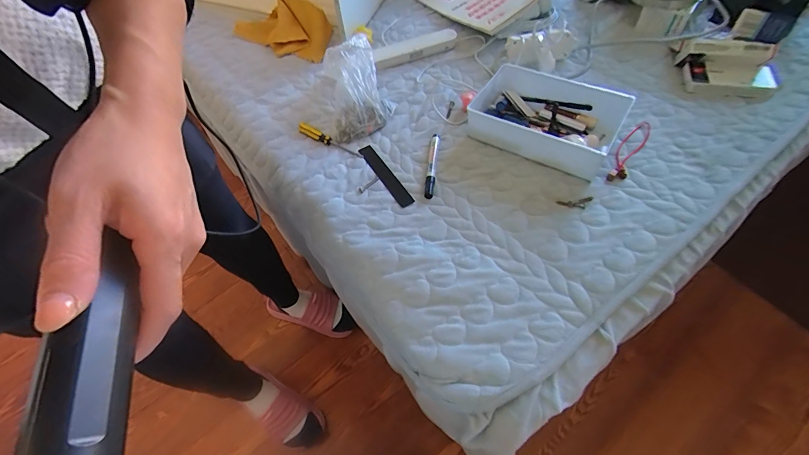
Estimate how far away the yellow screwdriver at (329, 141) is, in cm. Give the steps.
Edge pixels: (298, 123), (362, 158)
Actual size across the line of sight ≈ 12.8 cm
Size in the image = √((362 - 298)² + (158 - 123)²) = 73 px
Focal length ≈ 360 px
Depth = focal length × actual size / size in the image = 360 × 12.8 / 73 = 63.1 cm
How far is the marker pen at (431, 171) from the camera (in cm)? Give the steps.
Edge pixels: (435, 134), (428, 199)
Actual size across the line of sight ≈ 10.8 cm
Size in the image = √((435 - 428)² + (199 - 134)²) = 65 px
Depth = focal length × actual size / size in the image = 360 × 10.8 / 65 = 59.8 cm
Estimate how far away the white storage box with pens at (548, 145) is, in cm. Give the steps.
Edge pixels: (478, 92), (613, 142)
Actual size across the line of sight ≈ 24.0 cm
Size in the image = √((613 - 478)² + (142 - 92)²) = 144 px
Depth = focal length × actual size / size in the image = 360 × 24.0 / 144 = 60.0 cm
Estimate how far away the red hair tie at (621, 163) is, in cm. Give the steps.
Edge pixels: (645, 121), (611, 182)
Actual size across the line of sight ≈ 11.3 cm
Size in the image = √((645 - 611)² + (182 - 121)²) = 70 px
Depth = focal length × actual size / size in the image = 360 × 11.3 / 70 = 58.1 cm
